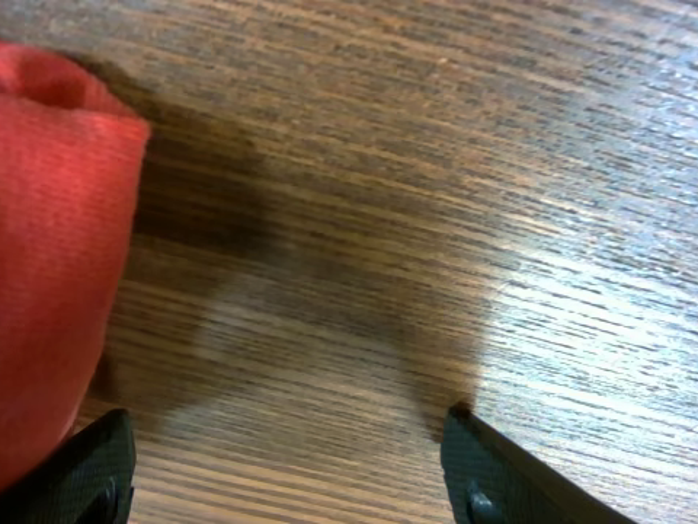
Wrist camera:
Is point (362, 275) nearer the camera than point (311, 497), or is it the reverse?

point (362, 275)

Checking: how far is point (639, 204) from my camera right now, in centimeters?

7.1 cm

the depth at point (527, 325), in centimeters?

8.4 cm

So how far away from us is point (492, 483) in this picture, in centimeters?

7.6 cm

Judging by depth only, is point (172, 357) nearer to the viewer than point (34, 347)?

nope

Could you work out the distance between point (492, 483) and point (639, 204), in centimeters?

4.7 cm

